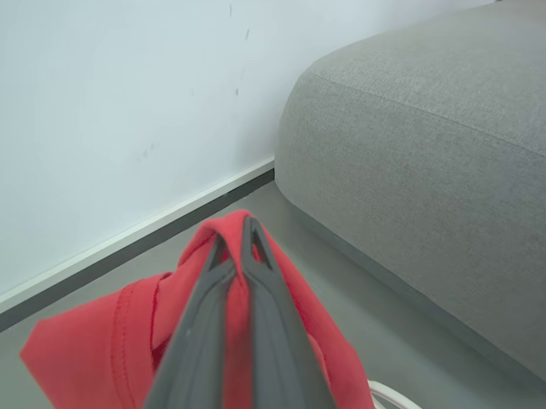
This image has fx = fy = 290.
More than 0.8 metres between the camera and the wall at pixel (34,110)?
No
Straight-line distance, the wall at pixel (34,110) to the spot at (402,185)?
0.453 metres
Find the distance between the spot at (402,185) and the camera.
0.354 metres
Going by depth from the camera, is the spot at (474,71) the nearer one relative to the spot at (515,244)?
No
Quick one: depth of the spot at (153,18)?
0.366 metres
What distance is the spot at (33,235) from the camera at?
0.382 metres
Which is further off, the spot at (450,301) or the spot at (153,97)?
The spot at (153,97)
